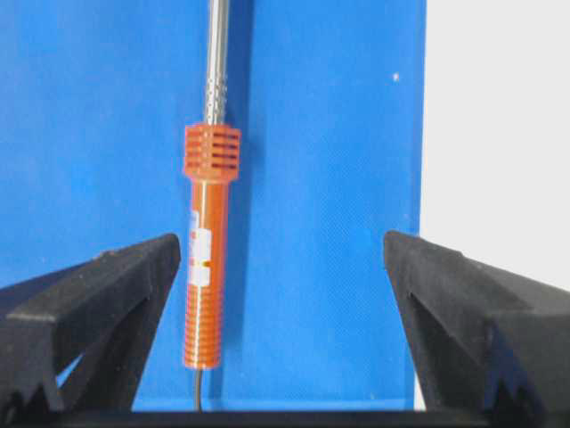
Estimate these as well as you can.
Q1. how much deeper in the frame is the spot at pixel (236, 262) than the spot at pixel (442, 347)
Report lengths in centimetres. Digits only.
A1. 14.2

Q2. Work out which of the spot at pixel (547, 264) and the spot at pixel (135, 325) is closer to the camera.
A2. spot at pixel (135, 325)

Q3. At what distance from the camera does the spot at pixel (357, 266) appear? Report lengths in centimetres. Digits only.
A3. 27.1

Q4. What's the distance between the spot at pixel (468, 75) and the spot at pixel (357, 266)? Report lengths in centimetres. Digits only.
A4. 10.2

Q5. Looking at this photo, what's the depth of the spot at pixel (324, 144)? Report lengths in centimetres. Digits only.
A5. 26.9

Q6. The spot at pixel (468, 75) is less than 60 cm from camera, true? Answer yes or no.
A6. Yes

Q7. Calculate the distance from the spot at pixel (236, 262) to the spot at pixel (547, 264). Report lengths in centimetres. Digits only.
A7. 14.7

